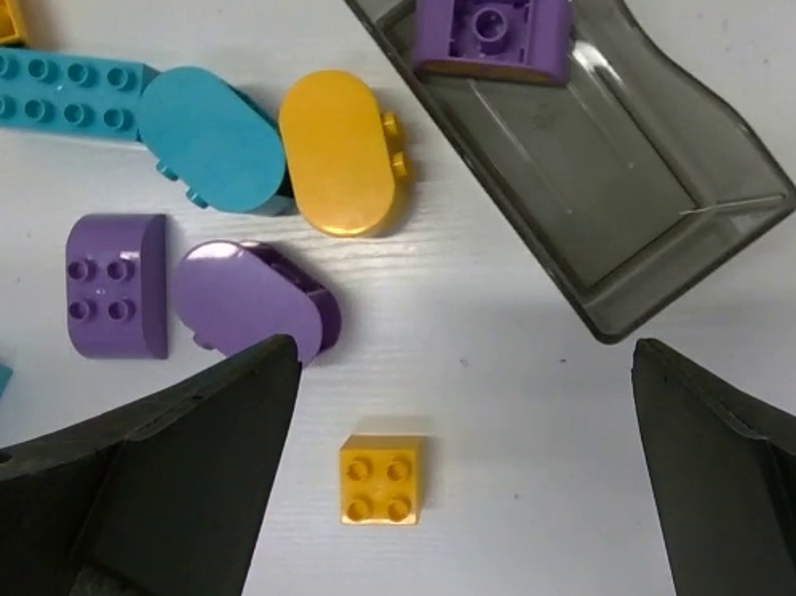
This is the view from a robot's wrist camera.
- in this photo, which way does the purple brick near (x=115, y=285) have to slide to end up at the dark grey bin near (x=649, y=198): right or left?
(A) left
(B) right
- (B)
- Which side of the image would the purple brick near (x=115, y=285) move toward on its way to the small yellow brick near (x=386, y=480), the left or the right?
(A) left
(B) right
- (B)
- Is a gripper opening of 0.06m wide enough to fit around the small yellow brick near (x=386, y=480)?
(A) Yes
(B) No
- (A)
